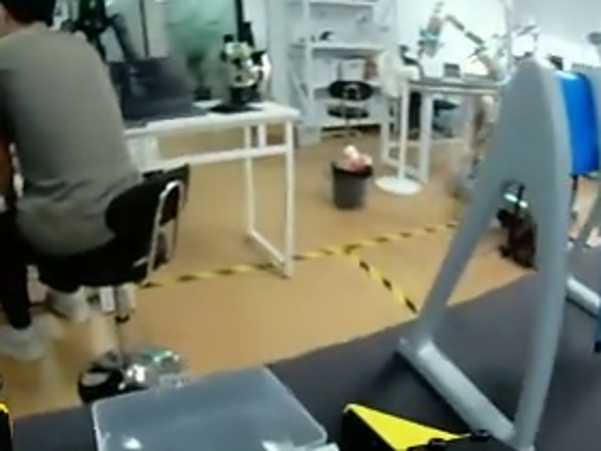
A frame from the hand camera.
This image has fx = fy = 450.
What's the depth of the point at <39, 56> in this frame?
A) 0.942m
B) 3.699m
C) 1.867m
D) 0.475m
A

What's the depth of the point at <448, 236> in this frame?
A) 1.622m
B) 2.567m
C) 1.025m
B

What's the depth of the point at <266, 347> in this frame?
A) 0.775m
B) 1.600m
B

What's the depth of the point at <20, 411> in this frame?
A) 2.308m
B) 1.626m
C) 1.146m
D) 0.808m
C

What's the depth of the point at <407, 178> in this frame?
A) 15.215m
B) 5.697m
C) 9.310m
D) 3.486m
D

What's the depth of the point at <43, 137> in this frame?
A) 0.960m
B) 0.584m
A

